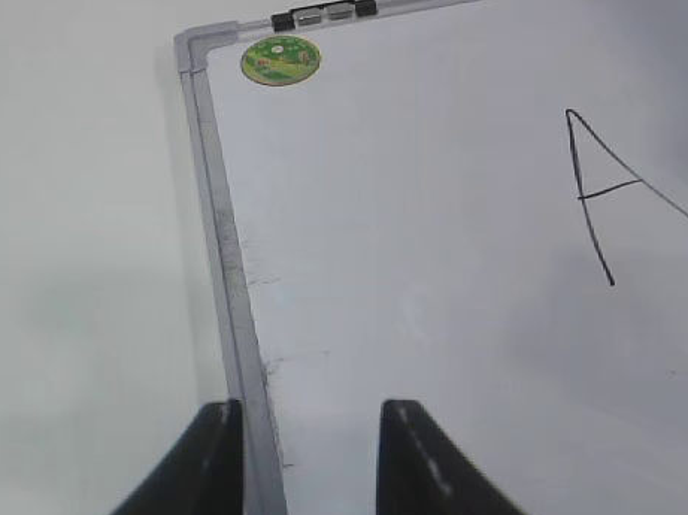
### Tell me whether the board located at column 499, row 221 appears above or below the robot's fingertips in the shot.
above

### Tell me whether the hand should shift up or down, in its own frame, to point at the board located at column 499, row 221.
down

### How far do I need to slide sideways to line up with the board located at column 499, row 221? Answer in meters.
right: 0.105 metres

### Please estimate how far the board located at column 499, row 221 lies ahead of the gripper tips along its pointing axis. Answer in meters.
about 0.279 metres

